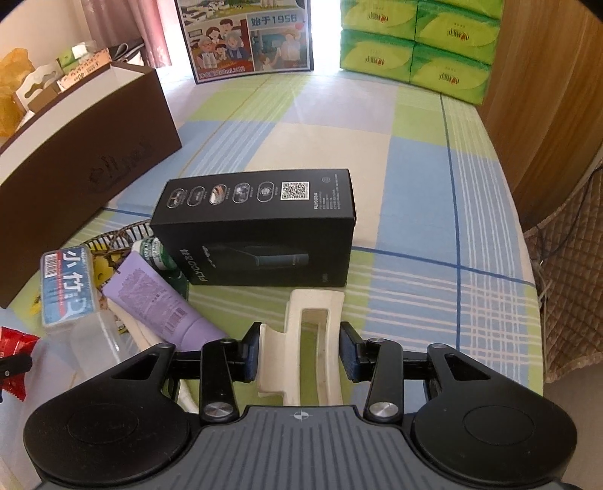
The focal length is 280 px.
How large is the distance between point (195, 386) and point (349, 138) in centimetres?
30.0

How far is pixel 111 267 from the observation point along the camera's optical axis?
22.1 cm

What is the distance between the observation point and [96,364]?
6.62 inches

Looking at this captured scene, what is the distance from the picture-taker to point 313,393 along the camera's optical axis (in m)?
0.158

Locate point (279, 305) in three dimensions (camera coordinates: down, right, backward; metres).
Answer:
(0.033, -0.016, -0.208)

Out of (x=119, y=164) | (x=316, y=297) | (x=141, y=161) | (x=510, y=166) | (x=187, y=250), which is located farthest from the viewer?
(x=510, y=166)

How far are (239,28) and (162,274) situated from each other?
42.1 centimetres

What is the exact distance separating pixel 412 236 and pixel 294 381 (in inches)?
6.59

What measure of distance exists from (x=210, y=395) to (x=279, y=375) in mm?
66

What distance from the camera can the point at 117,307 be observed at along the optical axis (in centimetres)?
19.3

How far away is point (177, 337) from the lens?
0.553ft

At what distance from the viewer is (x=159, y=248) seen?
0.680 ft

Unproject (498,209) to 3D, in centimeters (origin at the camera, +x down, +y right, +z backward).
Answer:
(-5.6, 21.2, -24.5)

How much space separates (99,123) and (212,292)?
0.222m

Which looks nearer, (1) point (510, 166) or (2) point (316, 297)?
(2) point (316, 297)

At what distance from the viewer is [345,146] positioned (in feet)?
0.988

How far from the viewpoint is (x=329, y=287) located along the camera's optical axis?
8.42 inches

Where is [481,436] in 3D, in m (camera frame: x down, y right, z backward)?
(0.037, 0.038, -0.041)

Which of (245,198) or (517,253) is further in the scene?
(517,253)

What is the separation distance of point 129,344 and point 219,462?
0.200 m

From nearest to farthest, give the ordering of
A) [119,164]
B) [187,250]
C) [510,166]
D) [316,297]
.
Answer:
[316,297] → [187,250] → [119,164] → [510,166]

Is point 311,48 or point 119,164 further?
point 311,48

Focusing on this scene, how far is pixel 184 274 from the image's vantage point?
20.6 centimetres
